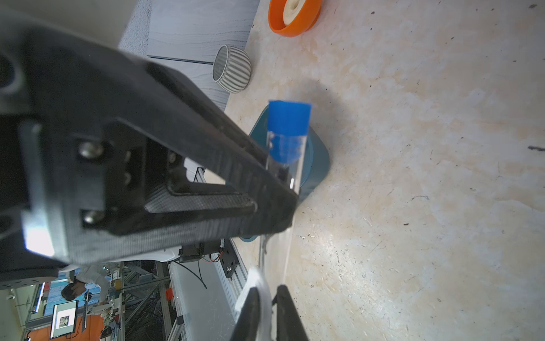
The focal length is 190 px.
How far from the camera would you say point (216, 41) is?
494 millimetres

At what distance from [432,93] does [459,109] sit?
3.2cm

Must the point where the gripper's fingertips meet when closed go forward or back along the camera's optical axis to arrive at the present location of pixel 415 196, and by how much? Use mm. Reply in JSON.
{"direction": "forward", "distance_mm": 131}

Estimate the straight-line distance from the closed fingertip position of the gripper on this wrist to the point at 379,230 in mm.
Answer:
216

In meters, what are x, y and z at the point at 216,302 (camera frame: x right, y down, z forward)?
(-0.158, 0.340, 0.574)

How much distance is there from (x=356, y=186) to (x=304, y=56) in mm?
253

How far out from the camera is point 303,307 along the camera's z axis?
342 mm

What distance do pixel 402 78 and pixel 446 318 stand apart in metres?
0.259

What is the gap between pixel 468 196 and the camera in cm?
19.3

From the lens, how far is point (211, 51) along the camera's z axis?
1.641 ft

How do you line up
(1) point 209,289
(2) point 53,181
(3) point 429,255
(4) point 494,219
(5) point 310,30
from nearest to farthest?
1. (2) point 53,181
2. (4) point 494,219
3. (3) point 429,255
4. (5) point 310,30
5. (1) point 209,289

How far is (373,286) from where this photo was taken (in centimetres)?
25.6

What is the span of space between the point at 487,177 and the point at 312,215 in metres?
0.211

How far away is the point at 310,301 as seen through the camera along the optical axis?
33.0cm

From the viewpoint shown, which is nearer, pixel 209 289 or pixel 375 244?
pixel 375 244

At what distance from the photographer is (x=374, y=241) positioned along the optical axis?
25.8 cm

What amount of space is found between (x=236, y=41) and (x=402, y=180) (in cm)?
51.4

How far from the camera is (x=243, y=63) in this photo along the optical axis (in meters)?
0.468

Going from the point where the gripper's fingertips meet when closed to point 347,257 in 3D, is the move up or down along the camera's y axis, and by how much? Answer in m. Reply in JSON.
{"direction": "down", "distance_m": 0.056}

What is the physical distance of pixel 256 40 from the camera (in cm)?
49.2

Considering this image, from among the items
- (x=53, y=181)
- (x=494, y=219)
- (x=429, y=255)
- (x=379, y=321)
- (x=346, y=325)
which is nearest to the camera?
(x=53, y=181)

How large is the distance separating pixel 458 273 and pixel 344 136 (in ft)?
0.652

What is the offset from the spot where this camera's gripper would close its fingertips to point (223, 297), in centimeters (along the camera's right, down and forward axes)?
(-13.0, 25.9, 44.9)

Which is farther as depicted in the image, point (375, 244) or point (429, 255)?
point (375, 244)

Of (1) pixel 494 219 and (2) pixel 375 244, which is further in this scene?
(2) pixel 375 244

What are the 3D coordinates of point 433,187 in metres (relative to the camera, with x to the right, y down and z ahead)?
(0.185, 0.007, 0.214)

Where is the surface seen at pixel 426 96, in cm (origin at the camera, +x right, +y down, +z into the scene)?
(18.5, -9.3, 22.4)
